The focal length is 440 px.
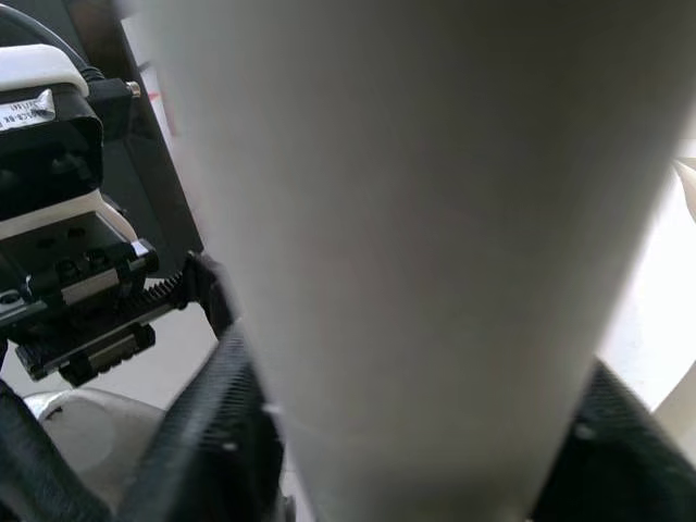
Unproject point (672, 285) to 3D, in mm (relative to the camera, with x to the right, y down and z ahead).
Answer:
(161, 15, 218)

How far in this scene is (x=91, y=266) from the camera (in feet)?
0.502

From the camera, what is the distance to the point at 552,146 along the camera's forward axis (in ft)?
0.153

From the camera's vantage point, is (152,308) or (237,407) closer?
(237,407)

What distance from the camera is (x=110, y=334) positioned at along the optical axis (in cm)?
16.9

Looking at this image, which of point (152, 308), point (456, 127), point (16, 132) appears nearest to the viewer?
point (456, 127)

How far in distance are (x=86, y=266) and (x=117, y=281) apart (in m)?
0.014

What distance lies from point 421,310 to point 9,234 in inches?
6.07

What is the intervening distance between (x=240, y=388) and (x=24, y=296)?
12.2 cm

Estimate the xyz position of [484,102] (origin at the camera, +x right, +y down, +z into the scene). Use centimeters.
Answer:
(1.4, -1.5, 4.4)

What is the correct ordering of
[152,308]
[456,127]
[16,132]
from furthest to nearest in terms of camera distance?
1. [152,308]
2. [16,132]
3. [456,127]

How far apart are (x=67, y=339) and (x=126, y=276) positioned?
0.030 m

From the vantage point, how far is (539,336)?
0.060 meters

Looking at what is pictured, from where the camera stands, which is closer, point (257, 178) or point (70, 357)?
point (257, 178)

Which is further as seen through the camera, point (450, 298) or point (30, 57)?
point (30, 57)

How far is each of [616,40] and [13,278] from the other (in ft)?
0.568

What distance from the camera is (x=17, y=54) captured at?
13.6cm

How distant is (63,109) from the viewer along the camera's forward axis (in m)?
0.134

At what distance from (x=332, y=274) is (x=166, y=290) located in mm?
153

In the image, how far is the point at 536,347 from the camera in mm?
60

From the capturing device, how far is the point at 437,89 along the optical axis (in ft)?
0.143

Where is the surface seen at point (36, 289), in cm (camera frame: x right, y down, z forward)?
(-10.4, 1.1, 14.4)

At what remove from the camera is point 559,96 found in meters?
0.044
